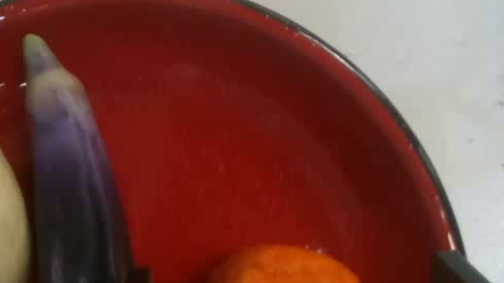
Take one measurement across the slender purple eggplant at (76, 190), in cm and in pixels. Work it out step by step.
Physical span ≈ 2.9 cm
Endpoints: (35, 193), (116, 189)
Span in pixels = √((116 - 35)² + (193 - 189)²) = 81 px
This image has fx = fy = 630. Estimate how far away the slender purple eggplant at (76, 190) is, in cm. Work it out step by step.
Depth = focal length · physical span / span in pixels = 630 · 2.9 / 81 = 22.6 cm
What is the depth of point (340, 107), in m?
0.234
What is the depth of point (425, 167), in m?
0.219
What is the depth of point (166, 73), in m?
0.258
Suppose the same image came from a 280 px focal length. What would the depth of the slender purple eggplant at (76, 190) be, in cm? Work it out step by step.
Depth = focal length · physical span / span in pixels = 280 · 2.9 / 81 = 10.0 cm
